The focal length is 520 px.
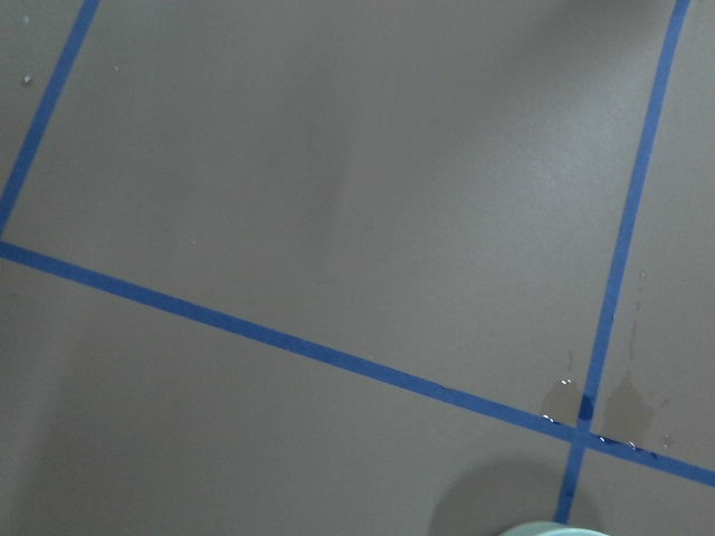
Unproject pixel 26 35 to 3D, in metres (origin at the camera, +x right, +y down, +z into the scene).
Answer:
(-0.221, -0.157, 0.344)

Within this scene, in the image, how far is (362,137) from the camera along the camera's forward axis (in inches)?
13.95

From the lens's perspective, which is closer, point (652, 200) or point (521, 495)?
point (521, 495)

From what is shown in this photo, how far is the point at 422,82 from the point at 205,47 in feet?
0.496

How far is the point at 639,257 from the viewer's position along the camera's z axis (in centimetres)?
35.9

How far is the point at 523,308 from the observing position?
349 millimetres

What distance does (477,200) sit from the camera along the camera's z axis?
13.99 inches

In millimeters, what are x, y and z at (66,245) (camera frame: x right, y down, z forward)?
(-186, -16, 331)

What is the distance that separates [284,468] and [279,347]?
75 mm

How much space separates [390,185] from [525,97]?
0.117m

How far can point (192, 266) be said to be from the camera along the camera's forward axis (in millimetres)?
336

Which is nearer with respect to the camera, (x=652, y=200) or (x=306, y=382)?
(x=306, y=382)

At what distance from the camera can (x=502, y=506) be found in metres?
0.333

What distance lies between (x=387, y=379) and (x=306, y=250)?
9.9 cm

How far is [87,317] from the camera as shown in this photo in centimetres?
32.7

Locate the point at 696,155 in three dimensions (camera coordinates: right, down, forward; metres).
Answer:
(0.244, -0.082, 0.371)

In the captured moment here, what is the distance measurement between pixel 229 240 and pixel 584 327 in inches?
9.64

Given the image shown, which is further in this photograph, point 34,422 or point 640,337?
point 640,337

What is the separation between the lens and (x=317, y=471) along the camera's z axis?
32.7cm

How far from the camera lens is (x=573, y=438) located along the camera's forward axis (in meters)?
0.341

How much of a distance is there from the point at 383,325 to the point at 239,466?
0.126 metres
